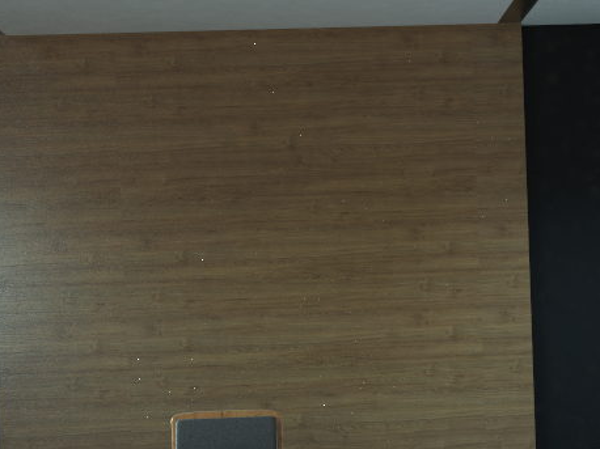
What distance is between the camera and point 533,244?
9.72 meters

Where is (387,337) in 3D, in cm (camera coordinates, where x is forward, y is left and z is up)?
(959, -72, -94)

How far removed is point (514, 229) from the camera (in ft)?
31.6

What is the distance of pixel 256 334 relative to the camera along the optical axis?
960 cm

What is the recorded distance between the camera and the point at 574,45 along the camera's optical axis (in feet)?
32.2

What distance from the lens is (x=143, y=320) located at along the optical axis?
9609 mm

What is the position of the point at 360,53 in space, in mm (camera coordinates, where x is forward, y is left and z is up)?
(9729, -509, 1413)

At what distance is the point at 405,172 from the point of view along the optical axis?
967 centimetres

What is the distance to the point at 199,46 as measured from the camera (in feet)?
32.0

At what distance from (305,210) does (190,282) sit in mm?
1121

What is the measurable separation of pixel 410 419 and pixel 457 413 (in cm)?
40

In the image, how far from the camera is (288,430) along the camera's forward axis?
955 centimetres

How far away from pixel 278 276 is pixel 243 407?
1123 mm

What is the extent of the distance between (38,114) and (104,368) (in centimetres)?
214

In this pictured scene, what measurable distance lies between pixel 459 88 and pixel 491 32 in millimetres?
542

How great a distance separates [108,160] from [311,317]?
2101 mm

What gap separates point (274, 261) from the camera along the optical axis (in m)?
9.63

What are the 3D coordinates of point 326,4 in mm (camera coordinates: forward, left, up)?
(8970, -210, 1663)
